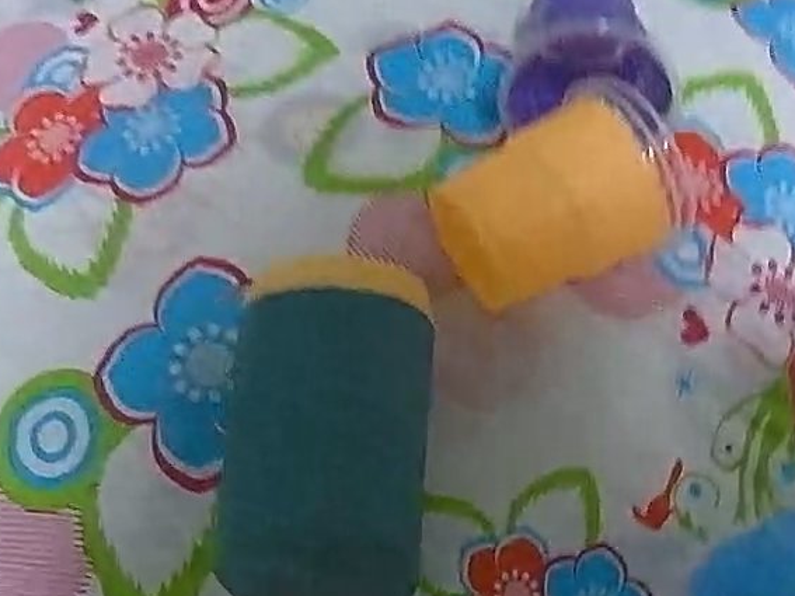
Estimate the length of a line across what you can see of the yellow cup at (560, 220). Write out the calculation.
Real size ≈ 6.2 cm
Edges: (521, 129), (585, 278)
Size in the image = √((585 − 521)² + (278 − 129)²) = 162 px
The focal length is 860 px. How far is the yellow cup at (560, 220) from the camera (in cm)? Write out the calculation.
Distance from the camera = focal length × real size / size in the image = 860 × 6.2 / 162 = 32.9 cm
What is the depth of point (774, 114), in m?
0.420
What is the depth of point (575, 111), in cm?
31.7
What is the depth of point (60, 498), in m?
0.299
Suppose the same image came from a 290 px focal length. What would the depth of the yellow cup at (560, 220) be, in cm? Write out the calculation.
Distance from the camera = focal length × real size / size in the image = 290 × 6.2 / 162 = 11.1 cm
